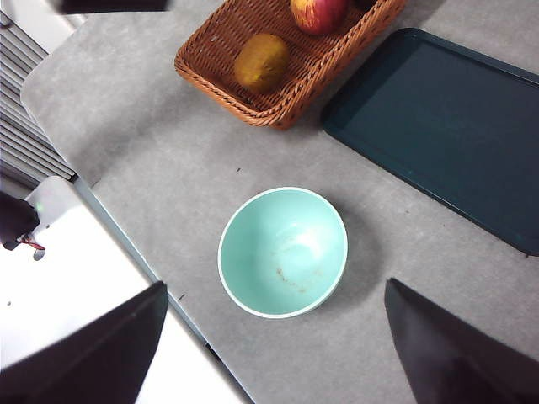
Along the gripper's forward direction, how far do the fingertips have left to the basket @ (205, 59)? No need to be exact.
432 mm
Forward distance along the tool axis, fingertips to the fruit @ (261, 63)? No need to be exact.
364 mm
Determine the left-right offset of the black tray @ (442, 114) from the fingertips. No need to be exact.
Right 173 mm
lateral/vertical alignment correction for the fruit @ (261, 63)
No need to be exact.
Left 17 mm and up 61 mm
The basket sits on which side of the fingers, left or right?
Left
How far to the side of the end effector does the bowl @ (283, 246) lie? No need to be exact.
Right 7 mm
After going 200 mm forward, am I still short of the black tray?
Yes
